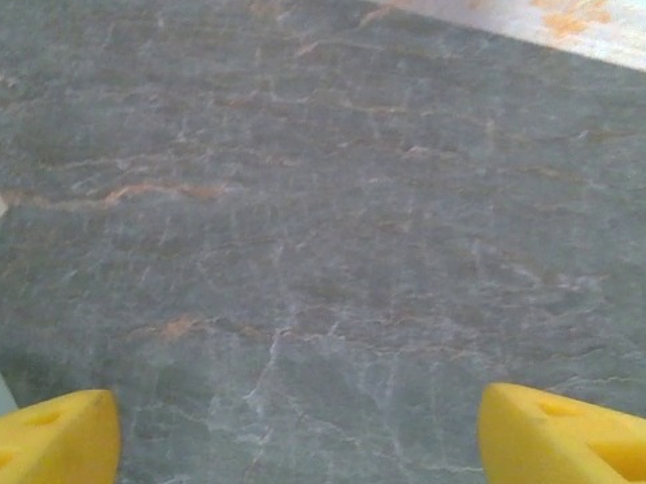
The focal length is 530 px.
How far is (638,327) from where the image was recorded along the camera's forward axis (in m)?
0.32

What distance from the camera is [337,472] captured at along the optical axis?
11.03 inches

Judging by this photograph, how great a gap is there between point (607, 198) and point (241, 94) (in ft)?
0.91

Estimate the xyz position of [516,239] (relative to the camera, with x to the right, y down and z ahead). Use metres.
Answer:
(0.126, -0.002, 0.350)

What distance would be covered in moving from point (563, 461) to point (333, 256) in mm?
275

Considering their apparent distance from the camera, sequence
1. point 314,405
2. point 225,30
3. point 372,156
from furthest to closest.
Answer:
1. point 225,30
2. point 372,156
3. point 314,405

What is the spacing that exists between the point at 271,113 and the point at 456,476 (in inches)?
10.85

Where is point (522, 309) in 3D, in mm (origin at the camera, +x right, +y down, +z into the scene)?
(120, 41, 326)

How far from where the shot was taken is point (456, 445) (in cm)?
28.8

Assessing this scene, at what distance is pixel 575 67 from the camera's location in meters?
0.43

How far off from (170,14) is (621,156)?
0.39 metres

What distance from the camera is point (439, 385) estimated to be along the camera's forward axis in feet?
1.00

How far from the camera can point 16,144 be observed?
15.28 inches

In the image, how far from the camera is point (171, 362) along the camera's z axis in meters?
0.31

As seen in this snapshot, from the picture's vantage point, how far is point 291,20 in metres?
0.46

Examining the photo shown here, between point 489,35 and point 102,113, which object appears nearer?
point 102,113

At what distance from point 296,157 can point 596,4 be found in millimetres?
259

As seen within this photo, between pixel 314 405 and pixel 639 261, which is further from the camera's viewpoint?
pixel 639 261

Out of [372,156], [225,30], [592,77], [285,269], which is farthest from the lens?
[225,30]

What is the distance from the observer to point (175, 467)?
0.28 m

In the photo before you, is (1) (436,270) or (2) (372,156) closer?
(1) (436,270)

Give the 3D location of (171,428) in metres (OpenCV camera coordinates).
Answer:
(-0.083, 0.102, 0.289)
